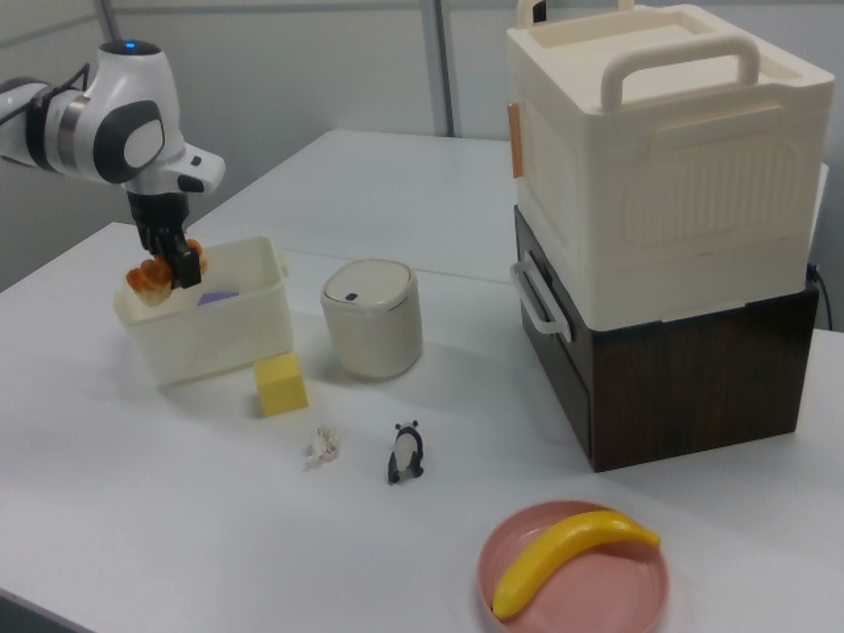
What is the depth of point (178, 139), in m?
1.01
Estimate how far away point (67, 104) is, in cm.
89.0
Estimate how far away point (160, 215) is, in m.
1.05
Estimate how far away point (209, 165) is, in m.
1.04
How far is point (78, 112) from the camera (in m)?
0.88
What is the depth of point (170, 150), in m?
1.00
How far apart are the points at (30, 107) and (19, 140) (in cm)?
4.0
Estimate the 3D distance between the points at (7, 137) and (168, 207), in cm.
21.2
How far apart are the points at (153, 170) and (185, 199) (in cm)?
7.8
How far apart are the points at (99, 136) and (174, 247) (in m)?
0.24
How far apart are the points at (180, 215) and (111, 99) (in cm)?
20.7
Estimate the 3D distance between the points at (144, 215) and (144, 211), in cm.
0.6
